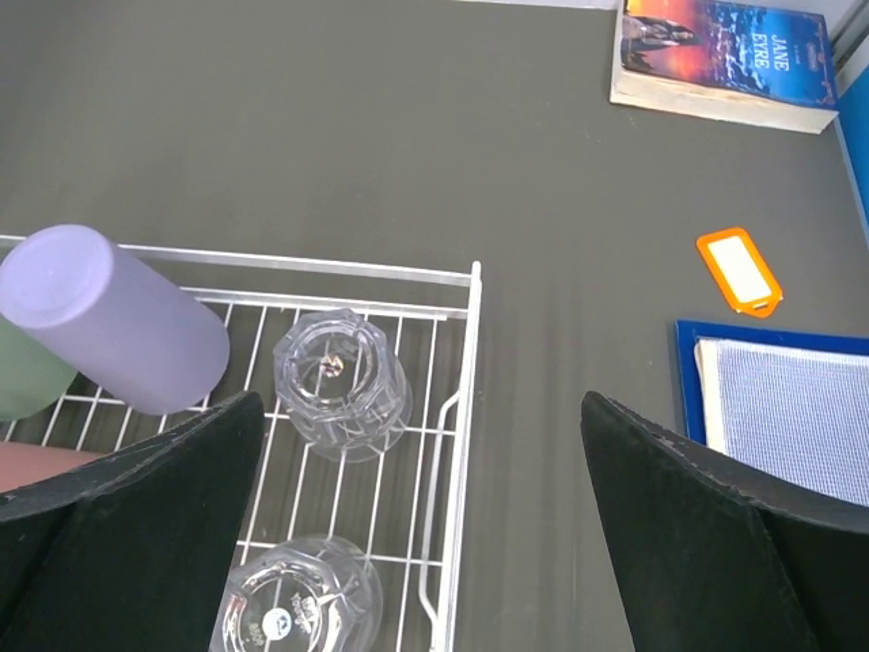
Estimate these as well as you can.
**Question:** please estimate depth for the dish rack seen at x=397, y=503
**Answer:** 38.9 centimetres

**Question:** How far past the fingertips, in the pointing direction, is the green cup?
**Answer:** 13.5 centimetres

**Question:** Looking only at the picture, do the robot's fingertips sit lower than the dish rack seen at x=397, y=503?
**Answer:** no

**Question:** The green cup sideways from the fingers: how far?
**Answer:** left 27.9 centimetres

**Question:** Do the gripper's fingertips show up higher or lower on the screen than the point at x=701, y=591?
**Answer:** higher

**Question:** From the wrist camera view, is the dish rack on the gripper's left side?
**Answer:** yes

